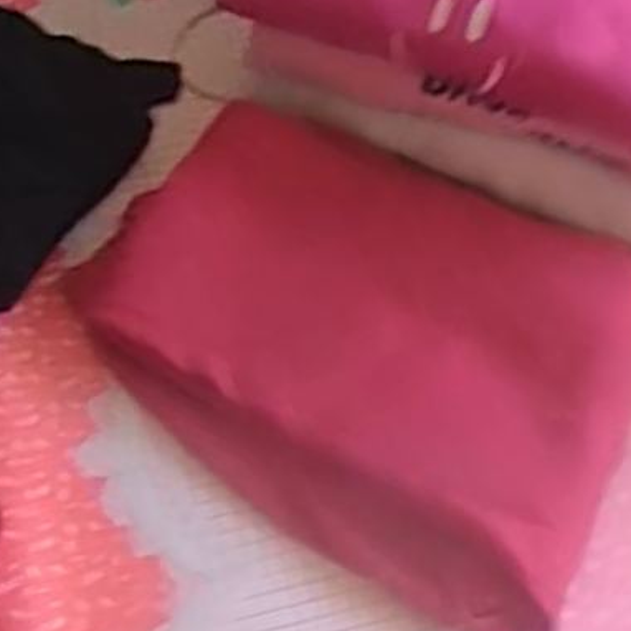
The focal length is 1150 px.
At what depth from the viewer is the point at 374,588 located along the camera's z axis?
596 mm

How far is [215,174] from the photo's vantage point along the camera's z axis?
722 mm

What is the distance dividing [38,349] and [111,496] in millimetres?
110

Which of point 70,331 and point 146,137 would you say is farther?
point 146,137

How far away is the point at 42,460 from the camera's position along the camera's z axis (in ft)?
2.155

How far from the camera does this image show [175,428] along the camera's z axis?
0.662 meters

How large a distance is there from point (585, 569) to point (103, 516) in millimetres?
265

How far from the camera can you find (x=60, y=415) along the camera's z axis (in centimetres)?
67.9

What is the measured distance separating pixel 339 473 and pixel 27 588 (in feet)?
0.568

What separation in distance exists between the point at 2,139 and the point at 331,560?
36.4cm

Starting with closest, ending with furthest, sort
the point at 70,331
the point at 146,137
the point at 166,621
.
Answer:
the point at 166,621
the point at 70,331
the point at 146,137

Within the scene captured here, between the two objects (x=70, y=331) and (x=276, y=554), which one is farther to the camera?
(x=70, y=331)

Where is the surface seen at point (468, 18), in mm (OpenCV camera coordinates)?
(86, -164, 654)

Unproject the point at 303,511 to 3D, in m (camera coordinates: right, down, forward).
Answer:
(-0.007, 0.107, 0.623)

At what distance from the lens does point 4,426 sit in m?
0.663

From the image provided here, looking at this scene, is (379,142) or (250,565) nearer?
(250,565)

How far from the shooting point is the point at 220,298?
67.7 cm

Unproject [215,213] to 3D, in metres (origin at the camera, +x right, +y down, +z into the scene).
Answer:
(-0.059, -0.060, 0.705)

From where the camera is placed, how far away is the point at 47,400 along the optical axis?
680 mm

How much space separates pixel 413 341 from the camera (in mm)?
666

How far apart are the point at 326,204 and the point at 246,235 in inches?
2.12

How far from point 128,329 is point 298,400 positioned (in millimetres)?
109

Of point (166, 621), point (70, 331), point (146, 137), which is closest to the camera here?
point (166, 621)
